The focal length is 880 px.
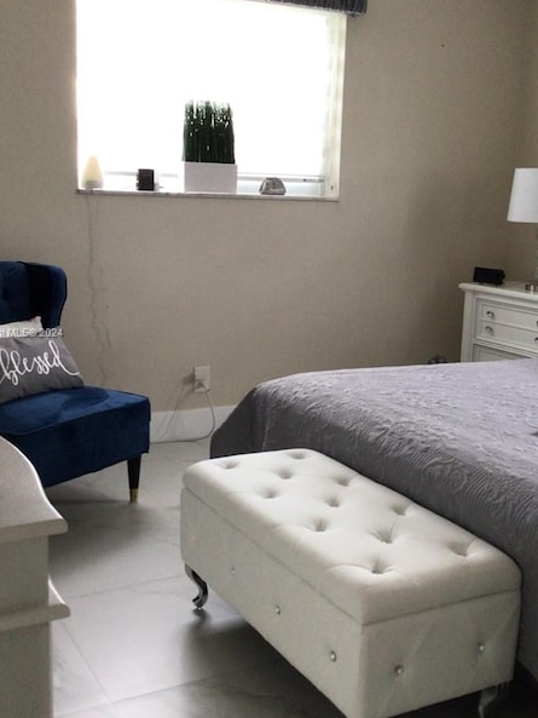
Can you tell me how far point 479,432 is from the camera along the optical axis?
2.28m

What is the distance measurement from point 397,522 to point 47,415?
4.56 ft

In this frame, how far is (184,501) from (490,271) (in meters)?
2.51

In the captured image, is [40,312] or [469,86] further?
[469,86]

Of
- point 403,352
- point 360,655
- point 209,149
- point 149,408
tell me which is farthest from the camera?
point 403,352

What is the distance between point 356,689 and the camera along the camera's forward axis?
176 cm

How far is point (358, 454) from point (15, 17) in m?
2.29

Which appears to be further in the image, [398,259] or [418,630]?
[398,259]

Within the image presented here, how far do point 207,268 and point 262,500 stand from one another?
203cm

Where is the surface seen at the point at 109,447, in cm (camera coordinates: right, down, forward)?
(-56, 31, 312)

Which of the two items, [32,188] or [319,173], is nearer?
[32,188]

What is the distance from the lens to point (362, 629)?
68.0 inches

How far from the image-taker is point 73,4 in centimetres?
356

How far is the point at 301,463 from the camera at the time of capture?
2422 millimetres

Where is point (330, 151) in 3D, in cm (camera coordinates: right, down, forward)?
(30, -101, 429)

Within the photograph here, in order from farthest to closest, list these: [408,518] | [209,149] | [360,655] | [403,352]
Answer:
[403,352] > [209,149] > [408,518] > [360,655]

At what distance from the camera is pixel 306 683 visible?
218cm

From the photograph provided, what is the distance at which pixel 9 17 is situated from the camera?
3464 mm

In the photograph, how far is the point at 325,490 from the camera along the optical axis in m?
2.22

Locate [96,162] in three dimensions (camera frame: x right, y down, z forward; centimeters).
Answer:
(-72, -82, 369)

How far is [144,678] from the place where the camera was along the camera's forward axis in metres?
2.19

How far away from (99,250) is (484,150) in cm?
216

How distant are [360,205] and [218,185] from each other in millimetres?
799
